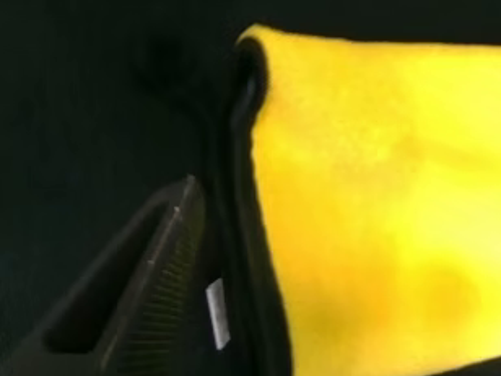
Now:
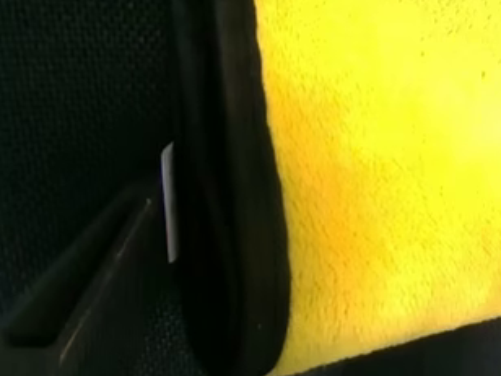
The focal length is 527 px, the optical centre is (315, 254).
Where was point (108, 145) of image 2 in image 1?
[190, 283]
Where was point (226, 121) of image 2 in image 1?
[250, 264]
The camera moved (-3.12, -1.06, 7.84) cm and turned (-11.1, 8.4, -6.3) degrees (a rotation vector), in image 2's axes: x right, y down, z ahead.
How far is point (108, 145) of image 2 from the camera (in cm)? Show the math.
Same point in image 1: (190, 283)
Lens distortion: small
With the camera's turn undone = (190, 283) rotated by (11.1, -8.4, 6.3) degrees = (106, 160)
Disparity in y = 160 − 145 = 15 px
Pixels from centre = 160 − 254 = -94 px
Depth = (focal length × move down − pixels from centre × move ahead) / disparity = (527 × (-1.06) − (-94) × 7.84) / 15 = (-558.62 − (-736.96)) / 15 = 178.34 / 15 = 11.9 cm
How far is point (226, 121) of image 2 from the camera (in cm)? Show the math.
Same point in image 1: (250, 264)
Lens distortion: small
With the camera's turn undone = (250, 264) rotated by (11.1, -8.4, 6.3) degrees = (173, 148)
Disparity in x = 173 − 226 = -53 px
Pixels from centre = 173 − 315 = -142 px
Depth = (focal length × move right − pixels from centre × move ahead) / disparity = (527 × (-3.12) − (-142) × 7.84) / (-53) = (-1644.24 − (-1113.28)) / (-53) = -530.96 / (-53) = 10.0 cm
